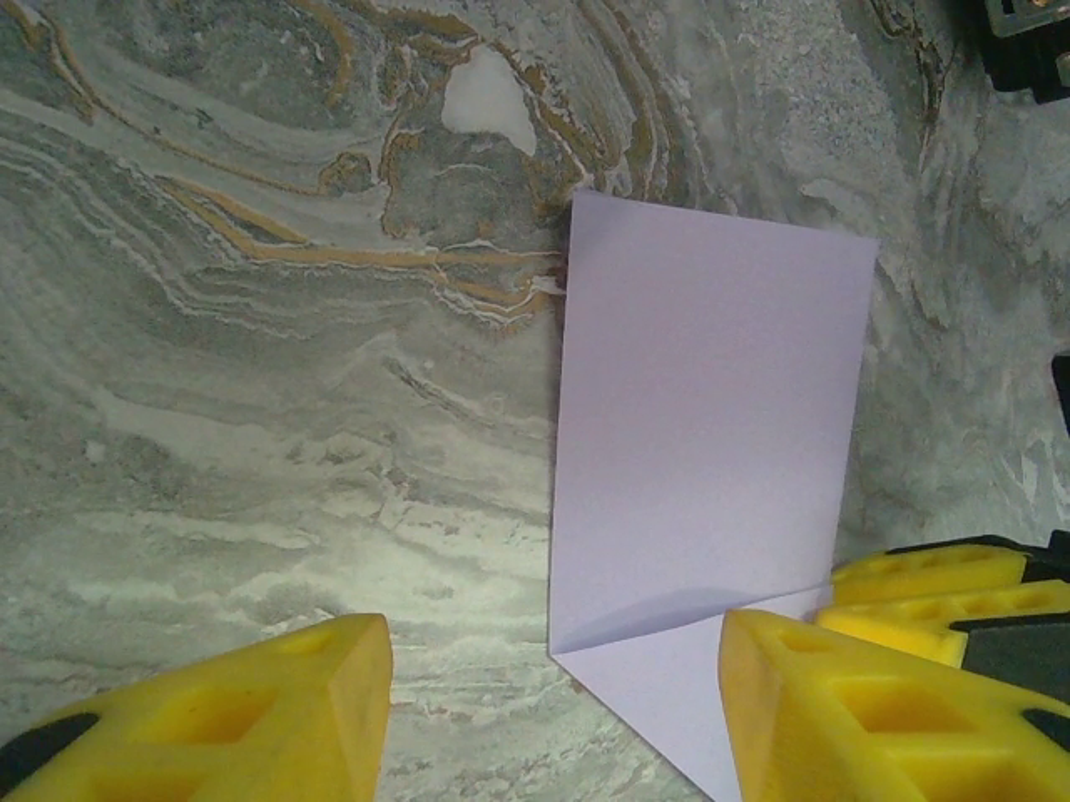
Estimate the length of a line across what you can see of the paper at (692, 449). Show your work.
Actual size ≈ 13.9 cm
Endpoints: (650, 744), (726, 218)
Apparent size = sqrt((726 - 650)^2 + (744 - 218)^2) = 531 px
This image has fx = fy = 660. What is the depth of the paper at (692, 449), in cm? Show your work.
Distance from the camera = focal length * actual size / apparent size = 660 * 13.9 / 531 = 17.3 cm
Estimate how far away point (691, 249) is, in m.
0.164
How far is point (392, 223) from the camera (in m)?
0.115
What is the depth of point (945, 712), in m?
0.065
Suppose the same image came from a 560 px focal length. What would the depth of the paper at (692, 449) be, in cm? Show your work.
Distance from the camera = focal length * actual size / apparent size = 560 * 13.9 / 531 = 14.7 cm
